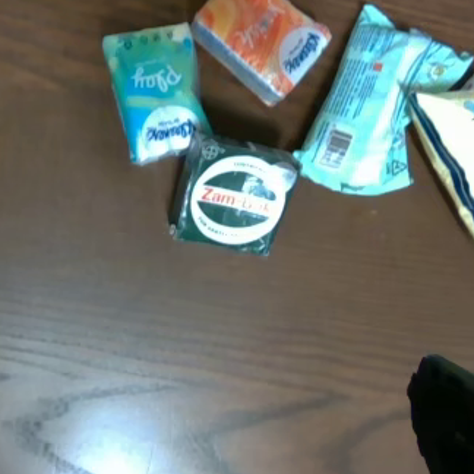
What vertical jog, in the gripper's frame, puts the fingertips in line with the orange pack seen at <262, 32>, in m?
up by 0.046 m
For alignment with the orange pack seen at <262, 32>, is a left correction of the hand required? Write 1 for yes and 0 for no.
0
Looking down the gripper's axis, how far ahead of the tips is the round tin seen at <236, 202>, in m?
0.182 m
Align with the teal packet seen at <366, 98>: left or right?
right
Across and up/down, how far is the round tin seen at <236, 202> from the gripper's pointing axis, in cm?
right by 3.4 cm; down by 4.3 cm
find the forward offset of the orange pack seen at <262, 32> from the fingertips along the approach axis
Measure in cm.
23.2 cm
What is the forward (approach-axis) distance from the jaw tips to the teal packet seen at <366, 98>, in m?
0.224 m
